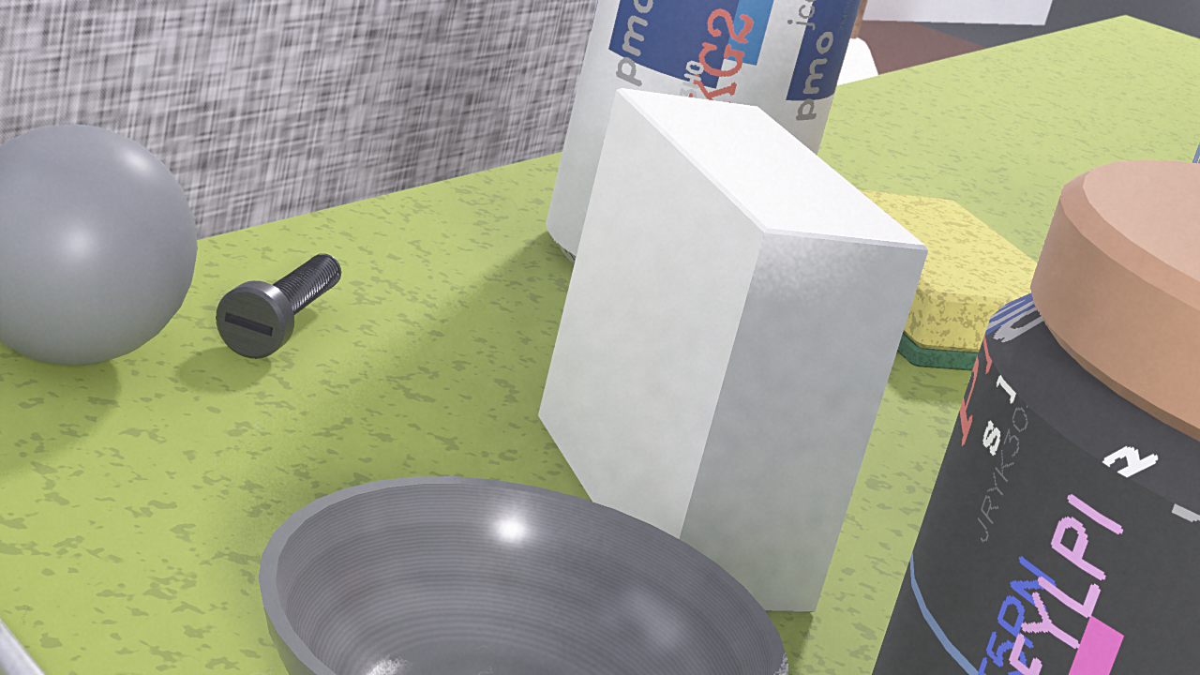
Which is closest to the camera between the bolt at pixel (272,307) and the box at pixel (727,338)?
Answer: The box.
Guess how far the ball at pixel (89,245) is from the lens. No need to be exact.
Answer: About 423 mm.
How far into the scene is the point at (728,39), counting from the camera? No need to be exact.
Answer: About 551 mm.
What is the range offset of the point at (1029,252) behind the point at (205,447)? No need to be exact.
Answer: About 298 mm.
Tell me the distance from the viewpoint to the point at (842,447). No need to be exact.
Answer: About 408 mm.
